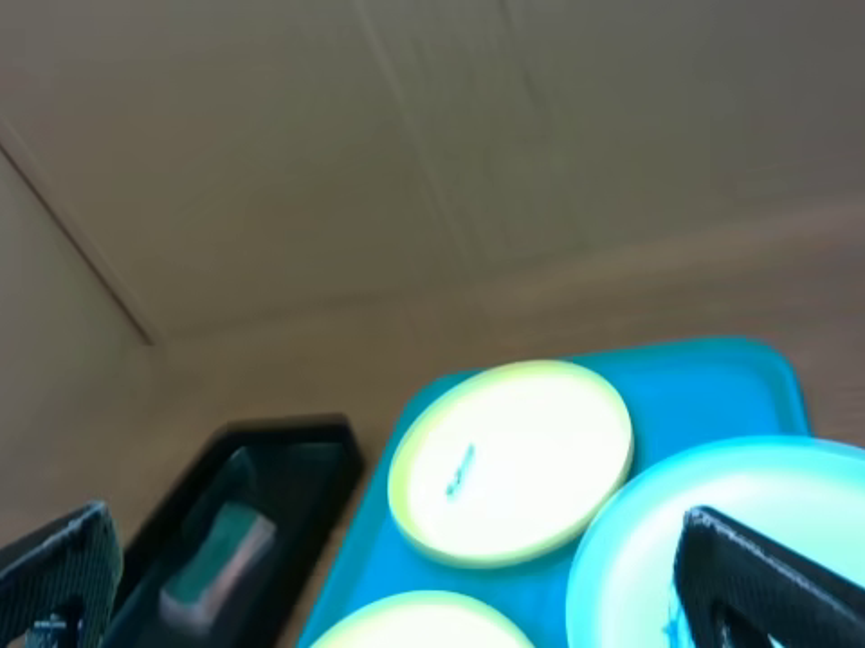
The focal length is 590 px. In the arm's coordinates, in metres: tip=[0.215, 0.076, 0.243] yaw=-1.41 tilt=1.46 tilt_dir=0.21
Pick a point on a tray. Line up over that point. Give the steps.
Tray: at (710, 389)
Going straight down, the gripper lands: below the image
Gap right in the image ~ 0.125 m
Gap up in the image ~ 0.262 m
Image right, in the arm's axes = (cos(yaw), sin(yaw)) = (cos(-1.41), sin(-1.41)) = (0.160, -0.987)
Image up, in the arm's axes = (-sin(yaw), cos(yaw)) = (0.987, 0.160)
Move = gap right * image right + gap up * image up = 0.125 * (0.160, -0.987) + 0.262 * (0.987, 0.160) = (0.279, -0.081) m
Goal = tip + move = (0.215, 0.076) + (0.279, -0.081) = (0.494, -0.005) m
Length of the move = sqrt(0.279**2 + (-0.081)**2) = 0.291 m
Lined up to begin with (within 0.02 m)? 0.291 >= 0.02, so no
